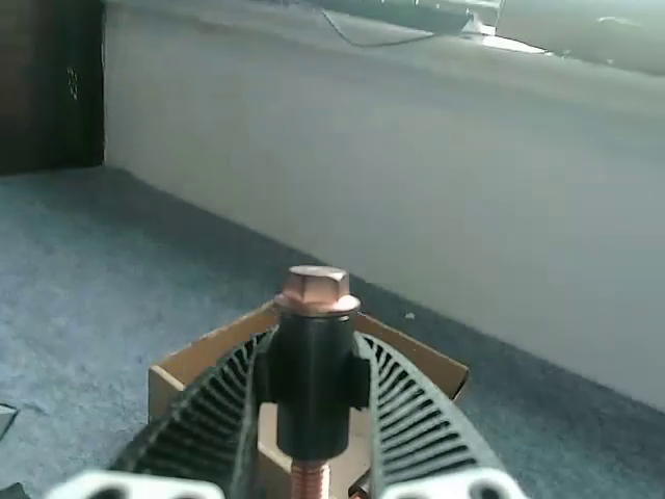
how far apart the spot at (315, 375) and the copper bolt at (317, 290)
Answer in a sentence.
The distance from the spot at (315, 375) to the copper bolt at (317, 290) is 0.020 meters.

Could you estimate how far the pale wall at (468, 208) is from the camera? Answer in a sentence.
The pale wall at (468, 208) sits 0.458 meters from the camera.

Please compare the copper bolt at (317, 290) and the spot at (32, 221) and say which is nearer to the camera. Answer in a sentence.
Out of the copper bolt at (317, 290) and the spot at (32, 221), closest to the camera is the copper bolt at (317, 290).

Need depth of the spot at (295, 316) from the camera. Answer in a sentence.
The distance from the camera to the spot at (295, 316) comes out to 0.111 meters.

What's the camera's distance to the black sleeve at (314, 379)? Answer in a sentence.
The black sleeve at (314, 379) lies at roughly 0.112 meters from the camera.

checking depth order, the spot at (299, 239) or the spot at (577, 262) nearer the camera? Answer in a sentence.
Depth-wise, of the spot at (299, 239) and the spot at (577, 262), the nearer is the spot at (577, 262).

